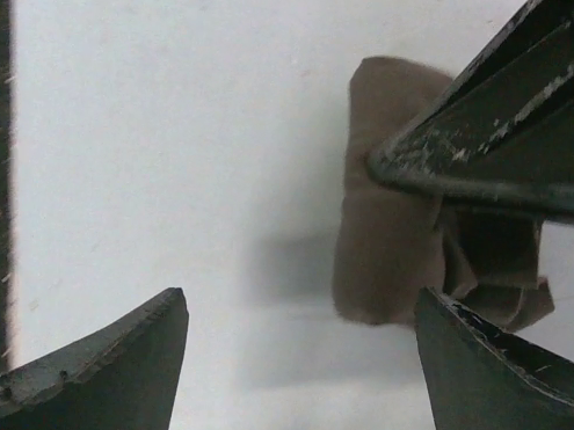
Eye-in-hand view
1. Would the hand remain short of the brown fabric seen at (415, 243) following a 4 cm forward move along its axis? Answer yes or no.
No.
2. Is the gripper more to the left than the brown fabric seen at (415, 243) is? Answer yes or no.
Yes.
